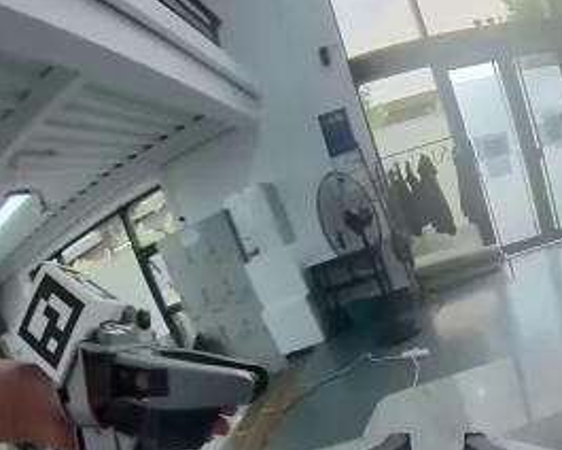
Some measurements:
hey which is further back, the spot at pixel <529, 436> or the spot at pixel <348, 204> The spot at pixel <348, 204>.
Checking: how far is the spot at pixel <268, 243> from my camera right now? Its depth is about 323 cm.
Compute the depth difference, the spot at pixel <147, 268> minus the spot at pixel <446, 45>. 108 cm farther.
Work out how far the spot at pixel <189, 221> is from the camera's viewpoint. Close to 387 cm.
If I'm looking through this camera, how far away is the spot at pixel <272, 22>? The spot at pixel <272, 22> sits about 349 cm away.
